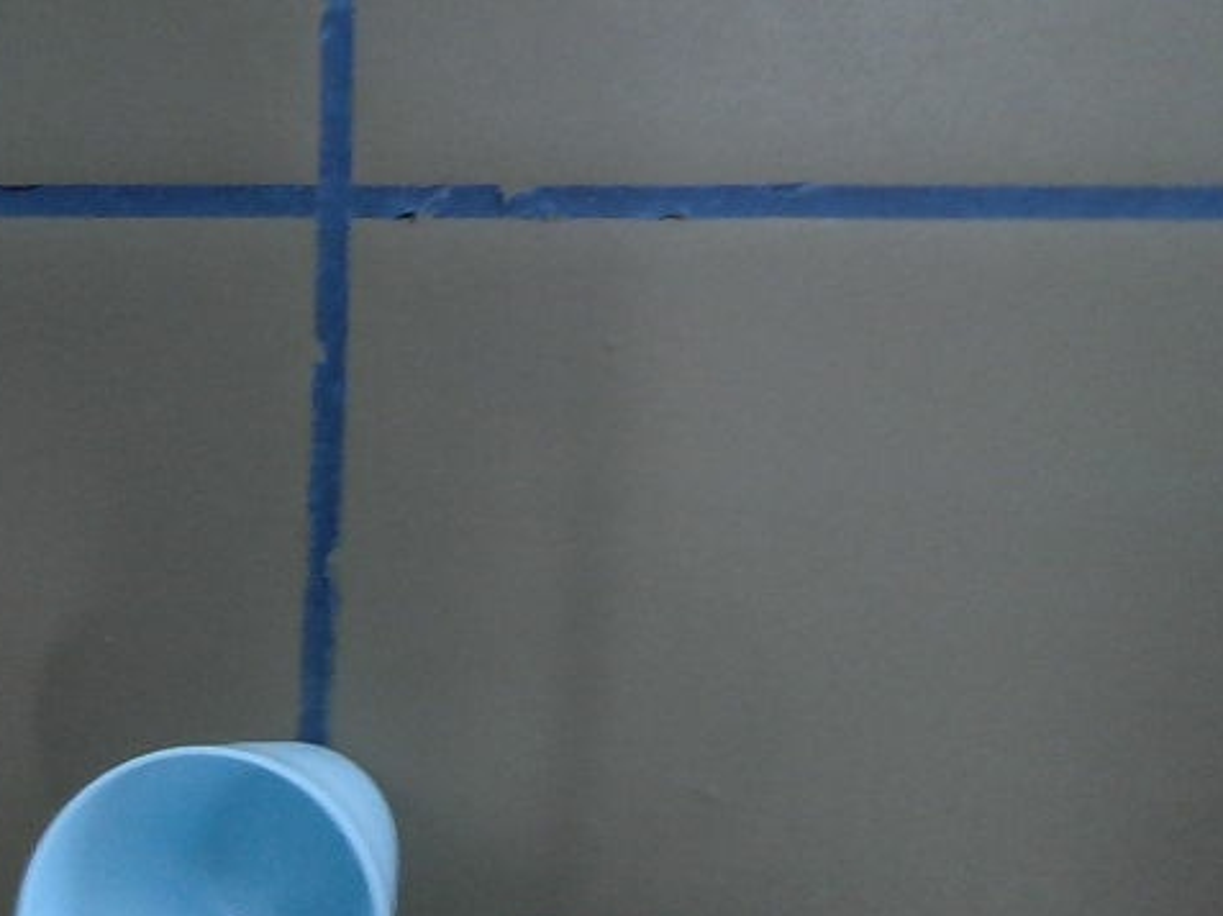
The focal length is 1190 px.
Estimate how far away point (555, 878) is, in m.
0.320
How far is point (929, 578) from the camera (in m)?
0.323
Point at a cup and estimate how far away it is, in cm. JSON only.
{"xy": [206, 904], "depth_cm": 31.6}
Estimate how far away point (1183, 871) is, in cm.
31.1
